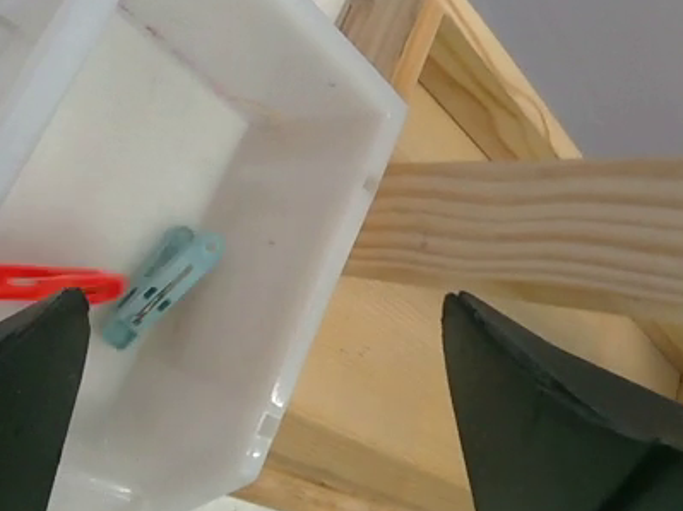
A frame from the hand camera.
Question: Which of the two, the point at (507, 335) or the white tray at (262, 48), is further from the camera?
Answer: the white tray at (262, 48)

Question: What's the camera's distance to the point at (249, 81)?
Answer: roughly 25.0 centimeters

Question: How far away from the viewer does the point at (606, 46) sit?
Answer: roughly 39.3 centimeters

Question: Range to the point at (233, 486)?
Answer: roughly 21.0 centimeters

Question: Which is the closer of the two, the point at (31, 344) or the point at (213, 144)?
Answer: the point at (31, 344)

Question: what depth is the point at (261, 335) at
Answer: roughly 22.5 centimeters

